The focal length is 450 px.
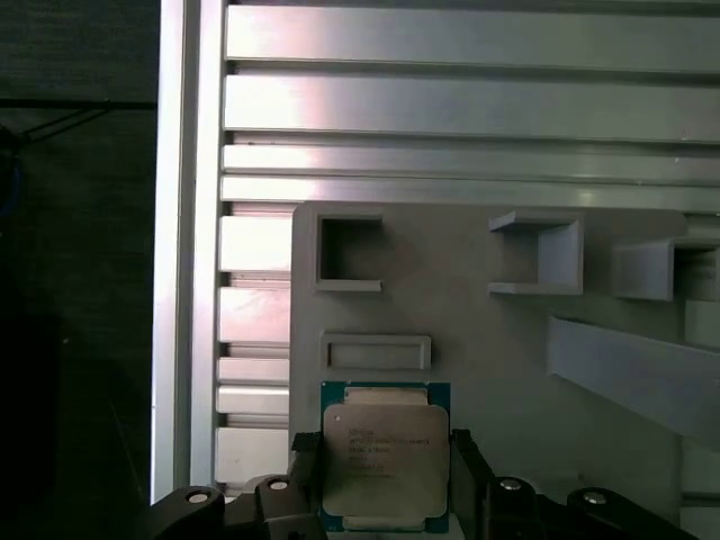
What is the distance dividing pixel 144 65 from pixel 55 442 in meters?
0.950

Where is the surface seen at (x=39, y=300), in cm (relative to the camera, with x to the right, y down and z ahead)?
(-78.2, 6.5, 108.6)

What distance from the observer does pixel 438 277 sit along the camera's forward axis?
0.800 feet

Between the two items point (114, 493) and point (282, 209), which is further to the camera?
point (114, 493)

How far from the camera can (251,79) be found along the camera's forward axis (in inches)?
9.83

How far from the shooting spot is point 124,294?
108.4 centimetres

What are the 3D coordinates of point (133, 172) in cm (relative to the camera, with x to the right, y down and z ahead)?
(-55.2, -25.1, 108.9)

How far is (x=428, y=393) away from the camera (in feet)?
0.541

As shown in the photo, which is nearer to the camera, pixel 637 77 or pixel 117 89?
pixel 637 77

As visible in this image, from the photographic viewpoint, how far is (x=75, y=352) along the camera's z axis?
3.549 ft

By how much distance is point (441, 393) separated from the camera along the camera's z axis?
6.47 inches

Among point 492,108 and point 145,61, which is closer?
point 492,108

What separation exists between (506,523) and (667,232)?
0.714ft

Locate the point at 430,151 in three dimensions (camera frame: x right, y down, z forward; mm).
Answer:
(41, -69, 251)

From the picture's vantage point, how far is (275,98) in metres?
0.250

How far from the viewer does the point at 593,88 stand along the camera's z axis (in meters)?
0.249

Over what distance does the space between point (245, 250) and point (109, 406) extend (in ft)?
3.424

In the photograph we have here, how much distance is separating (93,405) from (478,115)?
116.6 centimetres

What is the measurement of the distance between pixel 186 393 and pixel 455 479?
170 millimetres

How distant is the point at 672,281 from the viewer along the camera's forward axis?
204 millimetres

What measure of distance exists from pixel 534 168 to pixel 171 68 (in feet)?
0.694
